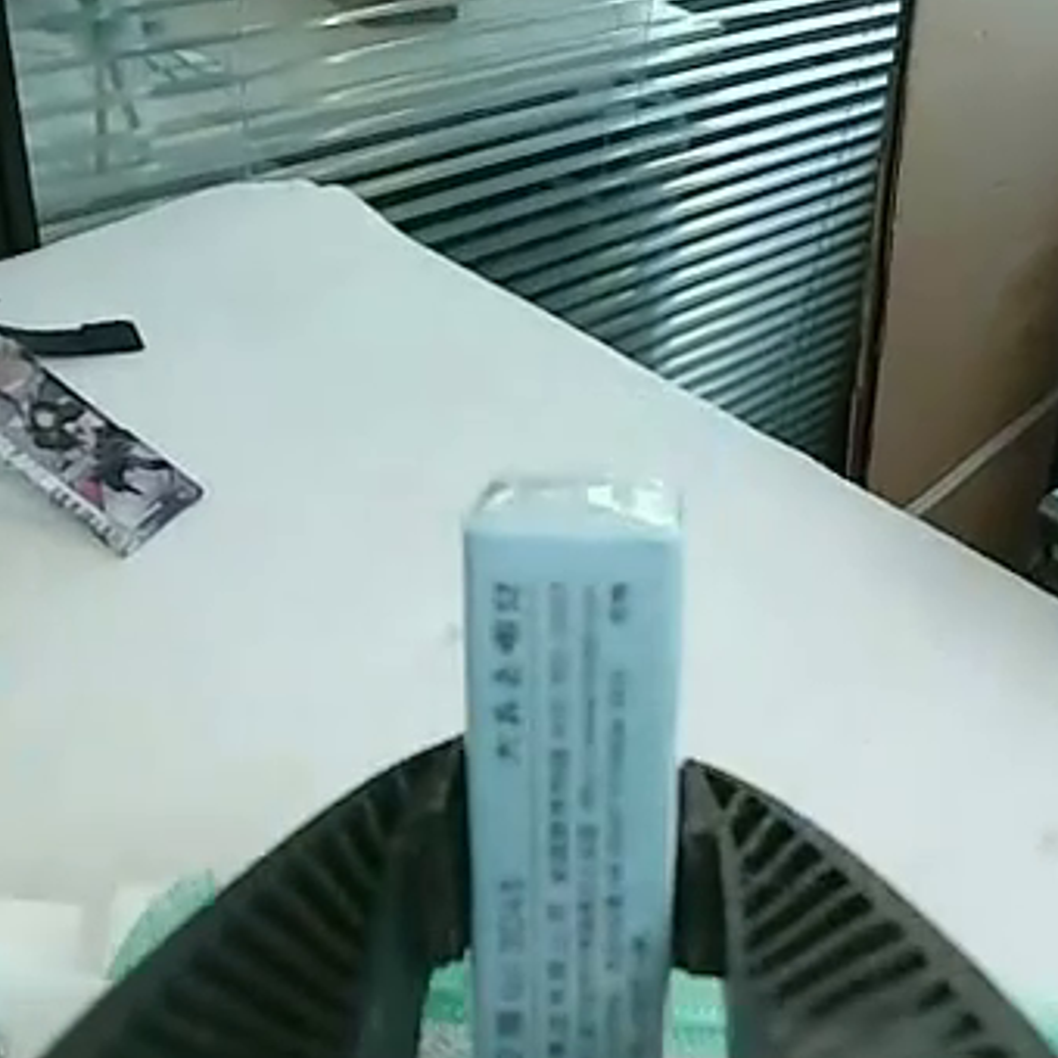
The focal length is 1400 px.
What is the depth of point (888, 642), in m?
0.547
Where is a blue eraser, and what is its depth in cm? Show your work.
Position in the image: (574, 841)
Edges: (471, 849), (676, 849)
Size in the image = 676 - 471 = 205 px
Actual size ≈ 1.8 cm
Depth = focal length · actual size / size in the image = 1400 · 1.8 / 205 = 12.3 cm
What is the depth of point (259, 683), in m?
0.496
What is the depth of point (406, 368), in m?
0.671
